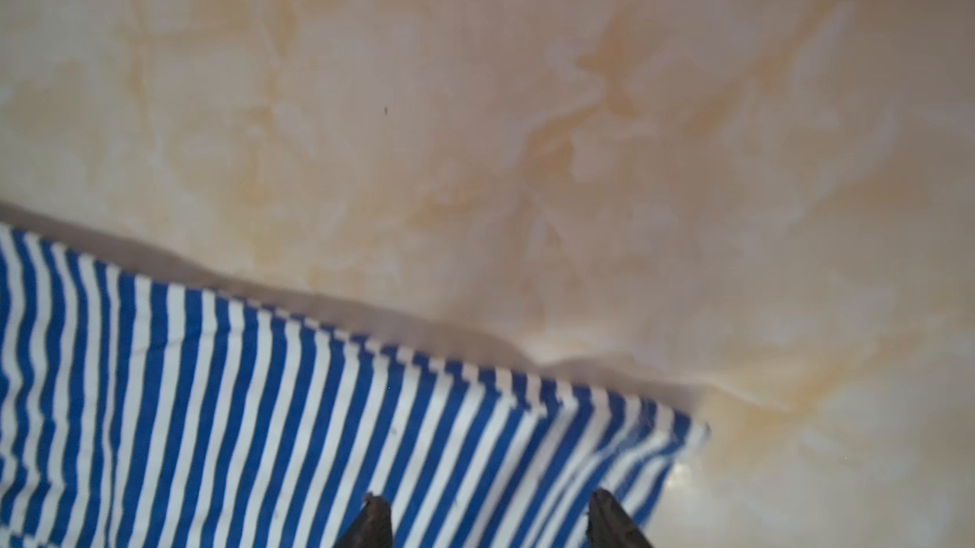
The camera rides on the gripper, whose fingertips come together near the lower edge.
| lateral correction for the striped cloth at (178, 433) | left |
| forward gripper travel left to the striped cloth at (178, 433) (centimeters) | 3.7 |
